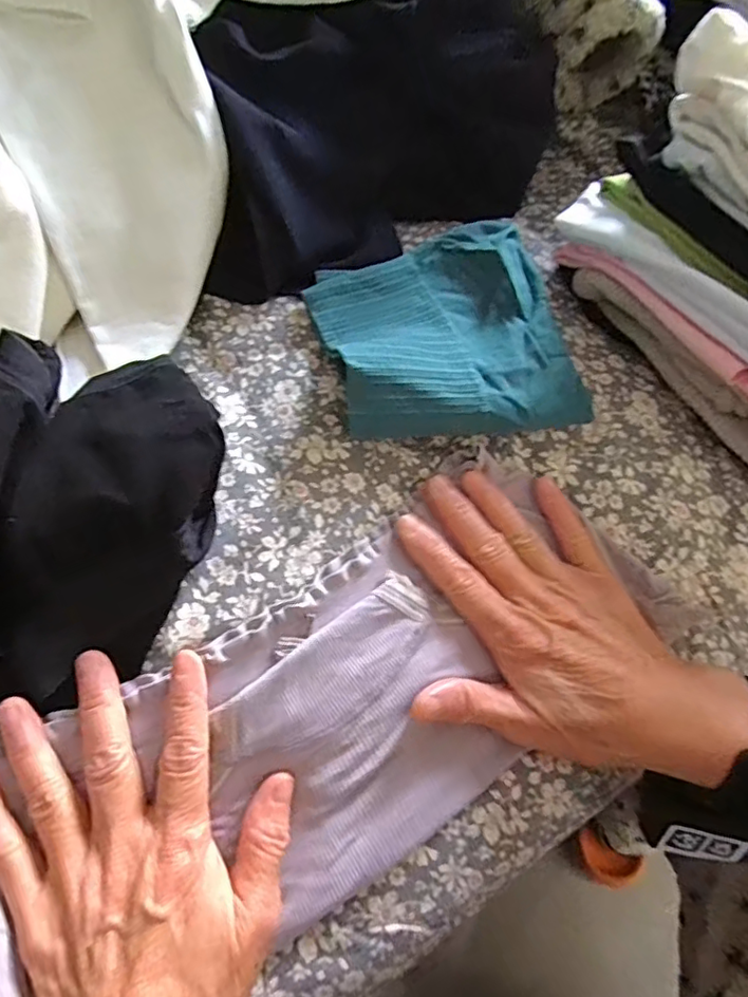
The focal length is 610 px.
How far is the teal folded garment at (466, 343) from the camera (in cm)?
35.9
